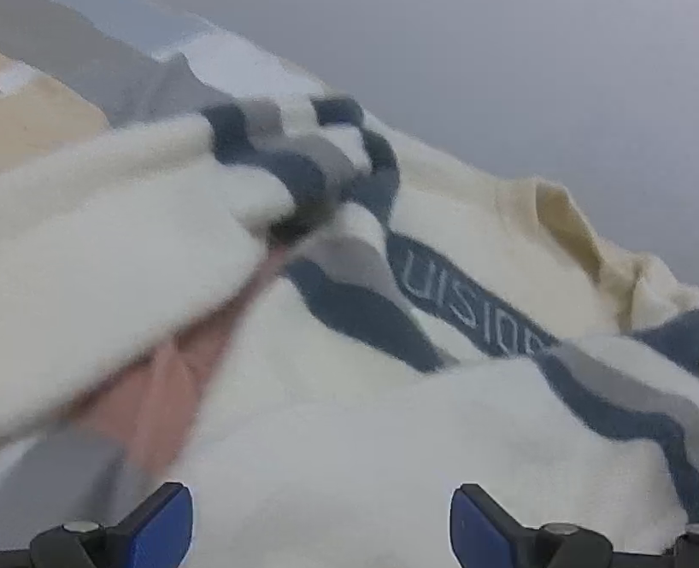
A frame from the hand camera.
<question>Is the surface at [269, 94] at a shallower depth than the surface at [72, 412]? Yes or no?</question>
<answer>no</answer>
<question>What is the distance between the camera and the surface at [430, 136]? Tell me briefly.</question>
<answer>The camera is 1136 mm from the surface at [430, 136].</answer>
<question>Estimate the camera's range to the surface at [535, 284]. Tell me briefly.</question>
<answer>Its depth is about 561 mm.</answer>
